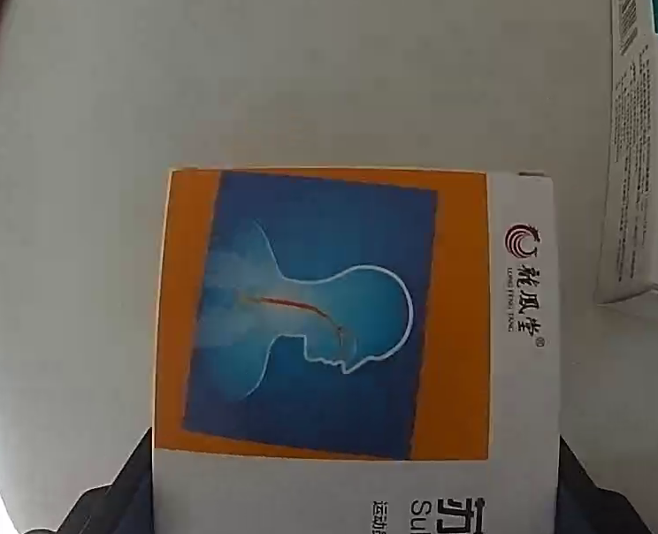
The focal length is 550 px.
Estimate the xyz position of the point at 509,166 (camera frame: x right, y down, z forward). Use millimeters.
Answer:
(49, -28, 142)

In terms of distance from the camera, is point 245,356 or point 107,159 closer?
point 245,356

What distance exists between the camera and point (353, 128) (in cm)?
14.5

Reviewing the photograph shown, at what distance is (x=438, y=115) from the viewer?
145 mm

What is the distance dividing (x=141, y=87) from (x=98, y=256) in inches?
2.07

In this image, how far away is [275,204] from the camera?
9.6cm

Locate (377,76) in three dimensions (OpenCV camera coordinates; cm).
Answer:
(1.3, -5.4, 14.8)

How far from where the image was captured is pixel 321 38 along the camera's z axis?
5.93 inches

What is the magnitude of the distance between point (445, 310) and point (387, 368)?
0.54 inches

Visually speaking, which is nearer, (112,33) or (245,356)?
(245,356)

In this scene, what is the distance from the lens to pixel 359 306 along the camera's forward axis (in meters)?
0.091

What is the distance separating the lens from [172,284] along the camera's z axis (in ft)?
0.309

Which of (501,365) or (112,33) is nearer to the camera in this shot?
(501,365)

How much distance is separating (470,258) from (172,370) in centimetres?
5.5

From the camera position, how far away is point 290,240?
0.094 m

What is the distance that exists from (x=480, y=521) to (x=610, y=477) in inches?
2.72

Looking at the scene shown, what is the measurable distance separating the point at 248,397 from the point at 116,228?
0.081 metres

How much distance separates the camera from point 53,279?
0.473ft

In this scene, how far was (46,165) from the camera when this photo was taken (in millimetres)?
151

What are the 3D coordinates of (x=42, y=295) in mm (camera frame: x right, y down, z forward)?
(-84, 8, 144)

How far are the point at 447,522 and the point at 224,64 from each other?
0.439ft
